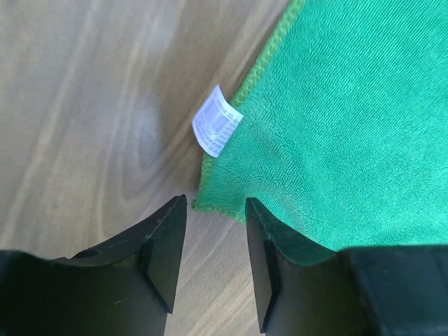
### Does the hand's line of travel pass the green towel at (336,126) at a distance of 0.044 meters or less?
no

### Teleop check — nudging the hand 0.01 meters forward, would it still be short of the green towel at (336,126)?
yes

